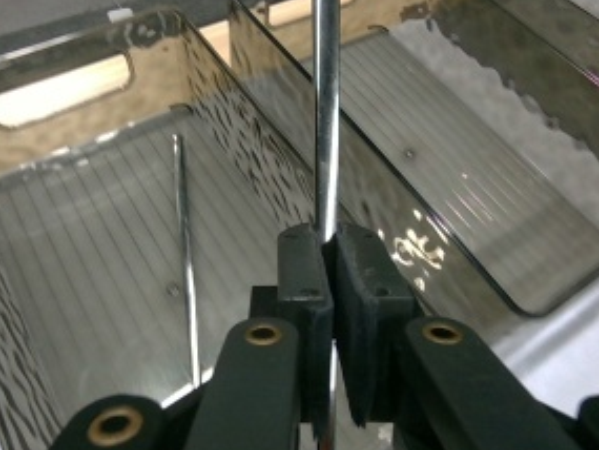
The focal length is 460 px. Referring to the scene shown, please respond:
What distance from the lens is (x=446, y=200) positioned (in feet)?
1.00

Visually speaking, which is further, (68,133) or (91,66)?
(68,133)

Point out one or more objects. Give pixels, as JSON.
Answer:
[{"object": "thin steel chopstick", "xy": [326, 104]}]

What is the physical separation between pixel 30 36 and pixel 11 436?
1.50 meters

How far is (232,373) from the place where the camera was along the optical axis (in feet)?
0.20

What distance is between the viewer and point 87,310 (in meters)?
0.24

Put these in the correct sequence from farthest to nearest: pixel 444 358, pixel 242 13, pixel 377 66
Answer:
pixel 377 66 → pixel 242 13 → pixel 444 358

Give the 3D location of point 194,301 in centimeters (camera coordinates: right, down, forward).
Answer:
(-5.8, 4.2, 24.8)

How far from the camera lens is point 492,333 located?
0.20m

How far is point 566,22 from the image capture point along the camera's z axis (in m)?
0.32

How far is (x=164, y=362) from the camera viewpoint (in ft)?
0.75

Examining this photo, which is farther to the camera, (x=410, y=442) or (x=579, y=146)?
(x=579, y=146)

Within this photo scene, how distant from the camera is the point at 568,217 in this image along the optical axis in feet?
1.01

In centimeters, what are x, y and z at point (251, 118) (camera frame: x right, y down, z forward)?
(-2.6, -5.7, 24.2)

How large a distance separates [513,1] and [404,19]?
80 millimetres

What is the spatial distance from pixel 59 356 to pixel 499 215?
274mm

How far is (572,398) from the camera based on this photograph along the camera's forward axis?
0.804 feet

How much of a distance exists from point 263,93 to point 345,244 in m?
0.23
